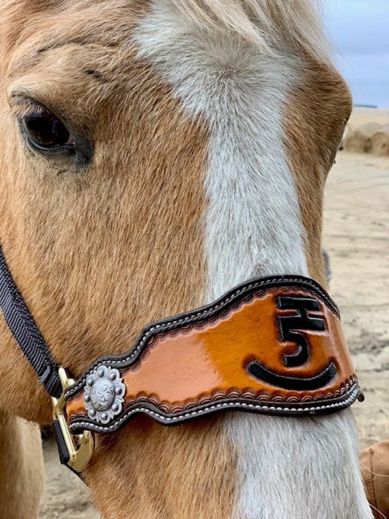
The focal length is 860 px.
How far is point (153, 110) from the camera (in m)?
0.555
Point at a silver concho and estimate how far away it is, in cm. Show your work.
Pixel: (104, 394)
Endpoints: (101, 423), (106, 366)
Apparent size = √((106 - 101)² + (423 - 366)²) = 57 px
True size ≈ 3.7 cm
Depth = focal length · true size / apparent size = 860 · 3.7 / 57 = 55.8 cm
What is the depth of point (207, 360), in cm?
52.6
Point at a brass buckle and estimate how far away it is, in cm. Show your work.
Pixel: (70, 440)
Endpoints: (58, 370), (82, 470)
Apparent size = √((82 - 58)² + (470 - 370)²) = 103 px
True size ≈ 7.1 cm
Depth = focal length · true size / apparent size = 860 · 7.1 / 103 = 59.3 cm
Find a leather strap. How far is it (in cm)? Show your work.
Pixel: (225, 362)
Endpoints: (65, 399), (342, 335)
Apparent size = √((342 - 65)² + (399 - 335)²) = 284 px
True size ≈ 17.4 cm
Depth = focal length · true size / apparent size = 860 · 17.4 / 284 = 52.7 cm
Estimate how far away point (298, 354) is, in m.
0.522
